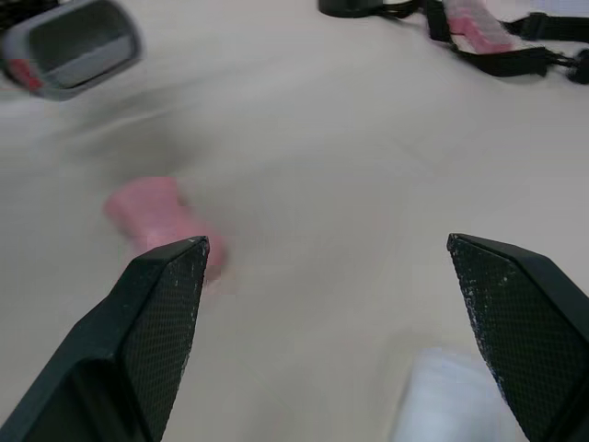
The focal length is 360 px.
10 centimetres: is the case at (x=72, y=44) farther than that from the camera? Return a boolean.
true

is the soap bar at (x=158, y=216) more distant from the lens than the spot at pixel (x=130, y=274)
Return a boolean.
true

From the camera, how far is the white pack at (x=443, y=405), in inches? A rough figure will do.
It's roughly 6 inches from the lens.

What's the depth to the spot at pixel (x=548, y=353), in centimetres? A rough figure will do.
6 centimetres, roughly.

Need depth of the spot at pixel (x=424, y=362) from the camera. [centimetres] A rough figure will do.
I'd say 15 centimetres.

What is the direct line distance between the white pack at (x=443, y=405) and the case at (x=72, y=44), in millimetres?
It comes to 239 millimetres.

